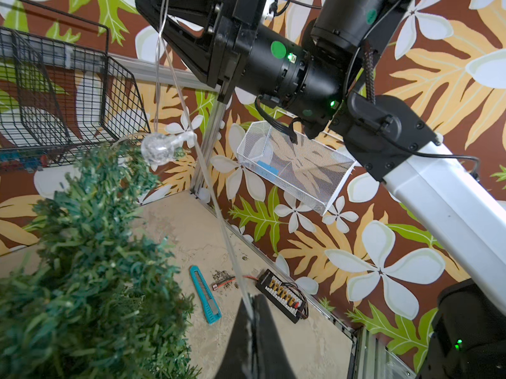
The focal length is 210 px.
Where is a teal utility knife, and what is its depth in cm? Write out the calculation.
Pixel: (209, 304)
Opposite edges: (195, 265), (215, 321)
Size in pixels = √((215 − 195)² + (321 − 265)²) = 59 px
Actual size ≈ 13.9 cm
Depth = focal length × actual size / size in pixels = 210 × 13.9 / 59 = 49.5 cm
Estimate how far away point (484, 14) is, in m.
0.375
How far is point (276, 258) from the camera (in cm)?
76.7
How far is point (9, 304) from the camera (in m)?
0.094
